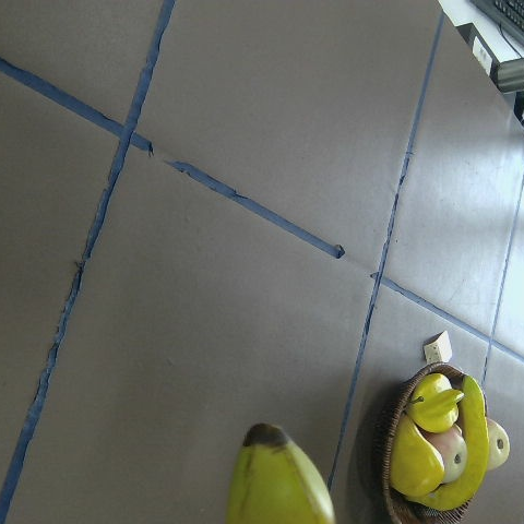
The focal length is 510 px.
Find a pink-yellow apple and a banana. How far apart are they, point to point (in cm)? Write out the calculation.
Pink-yellow apple: pixel (498, 437), depth ~ 75.2 cm
Banana: pixel (277, 486), depth ~ 20.9 cm
Difference in the image plane ~ 42.6 cm
Depth difference = 75.2 - 20.9 = 54.3 cm
Straight-line distance = sqrt(difference in the image plane**2 + depth difference**2) = sqrt(42.6**2 + 54.3**2) = 69.0 cm
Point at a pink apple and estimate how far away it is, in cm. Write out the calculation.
Position in the image: (450, 442)
Opposite edges: (442, 432), (459, 476)
Size in pixels = sqrt((459 - 442)**2 + (476 - 432)**2) = 47 px
True size ~ 6.5 cm
Depth = focal length * true size / size in pixels = 510 * 6.5 / 47 = 70.5 cm
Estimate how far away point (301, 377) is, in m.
0.561
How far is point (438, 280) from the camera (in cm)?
75.6
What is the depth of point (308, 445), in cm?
57.7
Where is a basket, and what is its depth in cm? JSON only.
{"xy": [406, 508], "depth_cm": 67.3}
